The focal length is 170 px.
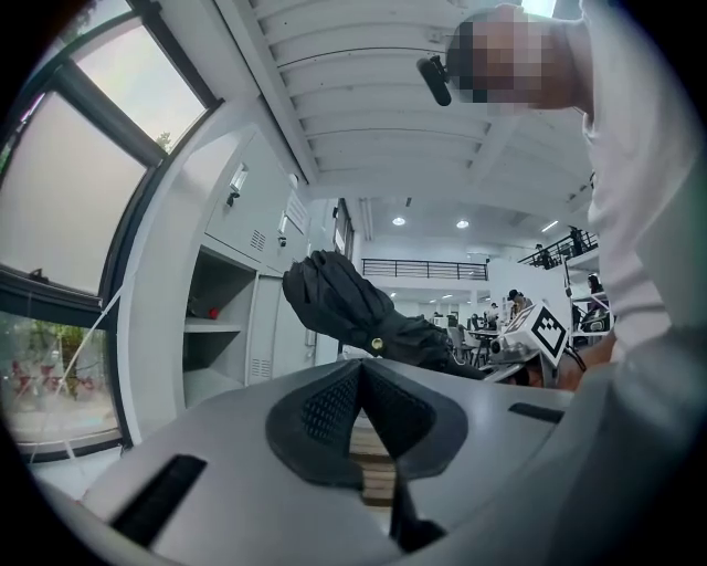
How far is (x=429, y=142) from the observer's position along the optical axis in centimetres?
133.6

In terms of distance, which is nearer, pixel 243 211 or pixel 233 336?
pixel 243 211

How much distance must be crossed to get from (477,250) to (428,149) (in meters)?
5.286

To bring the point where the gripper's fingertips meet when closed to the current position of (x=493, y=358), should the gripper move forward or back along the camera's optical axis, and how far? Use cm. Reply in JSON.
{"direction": "forward", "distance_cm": 9.1}

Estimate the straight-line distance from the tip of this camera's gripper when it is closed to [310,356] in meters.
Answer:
0.547

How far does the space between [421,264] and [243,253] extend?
5645 mm

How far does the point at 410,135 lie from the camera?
1310 mm

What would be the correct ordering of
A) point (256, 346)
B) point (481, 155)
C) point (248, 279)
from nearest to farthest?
point (256, 346), point (248, 279), point (481, 155)

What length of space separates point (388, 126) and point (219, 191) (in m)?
1.661

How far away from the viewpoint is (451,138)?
1.231 metres

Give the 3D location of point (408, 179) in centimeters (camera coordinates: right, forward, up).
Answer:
(63.2, 175.7, 119.7)

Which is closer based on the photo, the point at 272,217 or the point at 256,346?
the point at 256,346

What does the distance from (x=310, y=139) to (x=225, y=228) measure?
1.726 m

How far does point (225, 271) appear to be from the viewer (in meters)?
0.631

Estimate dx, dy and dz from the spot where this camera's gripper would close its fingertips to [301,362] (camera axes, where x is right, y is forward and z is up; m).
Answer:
(-0.206, 0.452, -0.247)

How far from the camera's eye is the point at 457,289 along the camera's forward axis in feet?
17.057

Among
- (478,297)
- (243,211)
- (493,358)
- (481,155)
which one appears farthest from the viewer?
(478,297)

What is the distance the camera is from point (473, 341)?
2.303m

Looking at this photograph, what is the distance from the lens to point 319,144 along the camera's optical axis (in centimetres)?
151.9

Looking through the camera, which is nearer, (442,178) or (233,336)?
(233,336)

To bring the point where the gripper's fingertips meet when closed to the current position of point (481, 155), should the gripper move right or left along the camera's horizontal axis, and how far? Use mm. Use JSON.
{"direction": "right", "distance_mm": 1315}

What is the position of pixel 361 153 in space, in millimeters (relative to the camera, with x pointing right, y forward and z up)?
(78, 1605, 1428)

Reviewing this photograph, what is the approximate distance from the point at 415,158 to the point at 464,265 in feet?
16.259

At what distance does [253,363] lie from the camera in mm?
522

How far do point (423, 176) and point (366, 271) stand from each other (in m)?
4.181

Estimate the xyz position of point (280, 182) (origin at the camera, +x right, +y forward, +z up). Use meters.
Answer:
(-0.338, 0.656, 0.441)

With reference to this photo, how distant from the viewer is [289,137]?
1254 millimetres
